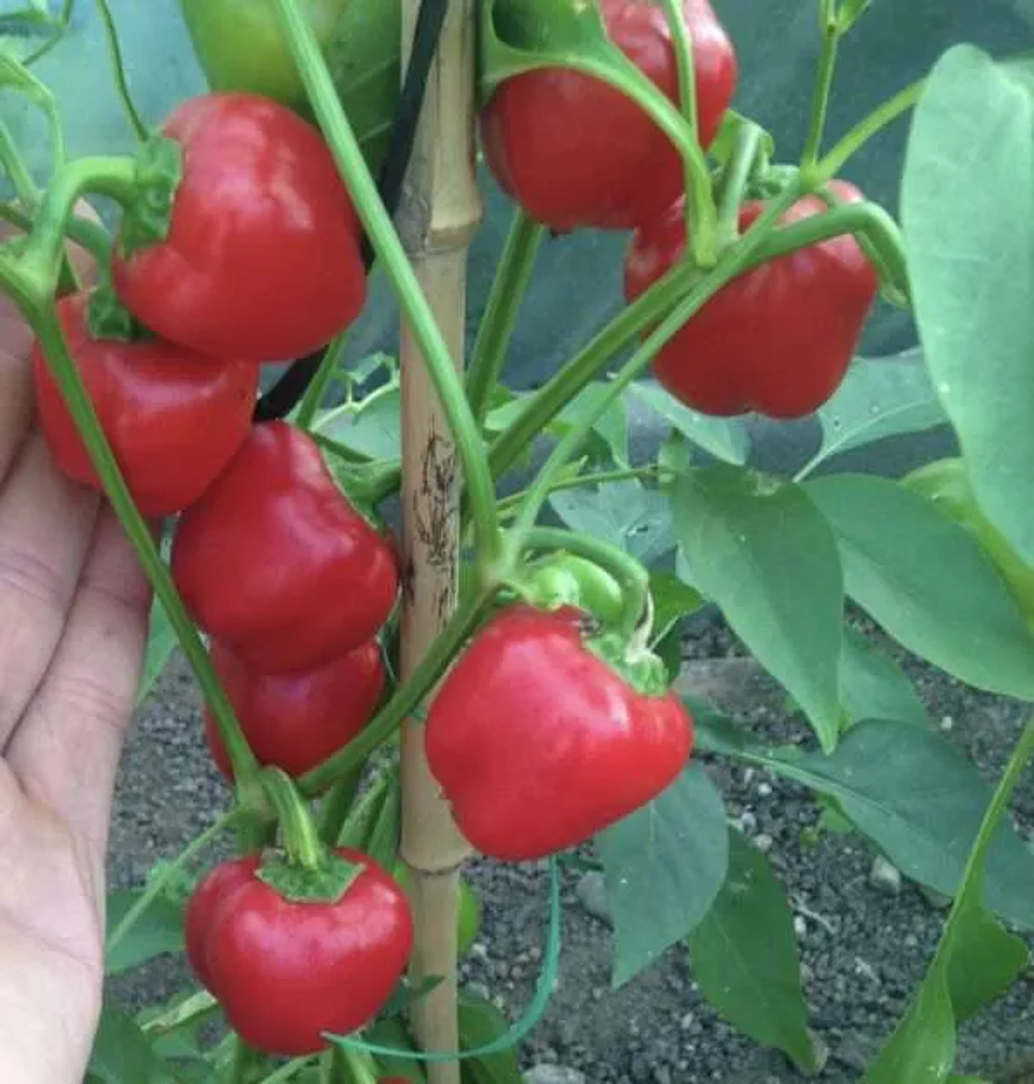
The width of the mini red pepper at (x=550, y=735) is 50 mm.
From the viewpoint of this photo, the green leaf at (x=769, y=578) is 497 mm away.
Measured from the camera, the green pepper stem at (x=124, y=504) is 496 mm away.
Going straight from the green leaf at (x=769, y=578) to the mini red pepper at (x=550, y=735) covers 57 mm.
